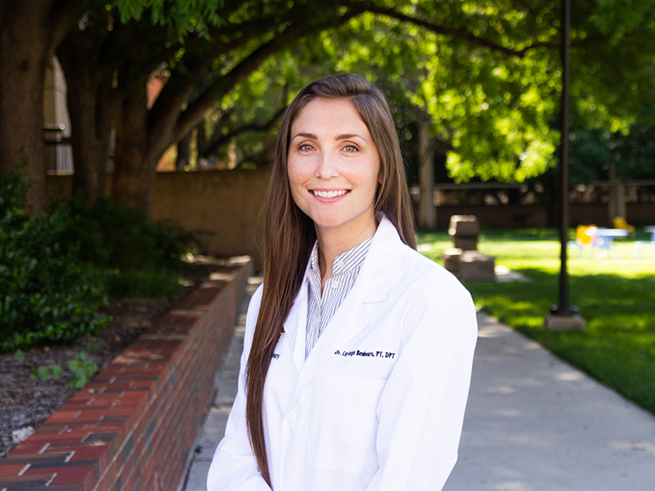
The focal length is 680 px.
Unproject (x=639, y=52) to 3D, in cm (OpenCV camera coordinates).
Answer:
(522, -323, 1145)

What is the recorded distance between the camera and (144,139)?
10.1 metres

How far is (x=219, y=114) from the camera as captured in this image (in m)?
26.0

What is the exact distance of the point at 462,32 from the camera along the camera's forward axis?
1083 cm

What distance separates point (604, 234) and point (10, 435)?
57.5ft

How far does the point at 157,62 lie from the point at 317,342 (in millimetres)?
7569

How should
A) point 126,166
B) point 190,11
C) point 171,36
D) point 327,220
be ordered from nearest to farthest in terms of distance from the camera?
point 327,220
point 190,11
point 171,36
point 126,166

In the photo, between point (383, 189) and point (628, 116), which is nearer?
point (383, 189)

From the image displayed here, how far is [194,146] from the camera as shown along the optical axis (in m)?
29.1

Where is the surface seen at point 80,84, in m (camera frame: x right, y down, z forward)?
(-3.02, -1.97, 8.39)

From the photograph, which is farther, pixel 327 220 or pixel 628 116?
pixel 628 116

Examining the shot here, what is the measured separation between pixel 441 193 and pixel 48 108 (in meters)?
30.7

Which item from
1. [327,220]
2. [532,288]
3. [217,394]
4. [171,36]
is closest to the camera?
[327,220]

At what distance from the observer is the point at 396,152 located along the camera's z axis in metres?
2.00

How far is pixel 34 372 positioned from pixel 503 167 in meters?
14.5

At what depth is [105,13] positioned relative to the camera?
24.3 ft

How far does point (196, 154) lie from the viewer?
85.3 ft

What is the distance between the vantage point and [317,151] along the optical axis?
1973 millimetres

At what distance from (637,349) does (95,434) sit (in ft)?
21.2

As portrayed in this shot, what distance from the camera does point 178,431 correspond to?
4.24 metres

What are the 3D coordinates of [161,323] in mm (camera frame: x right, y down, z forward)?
(-1295, 609, 5347)

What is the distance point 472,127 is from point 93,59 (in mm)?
9407
